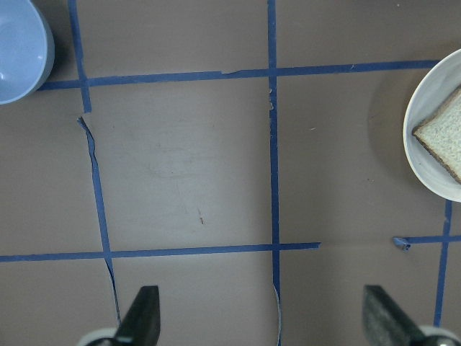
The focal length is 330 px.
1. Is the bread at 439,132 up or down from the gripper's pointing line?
up
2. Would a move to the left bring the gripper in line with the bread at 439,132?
no
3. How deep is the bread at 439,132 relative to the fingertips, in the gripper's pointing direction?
27.1 cm
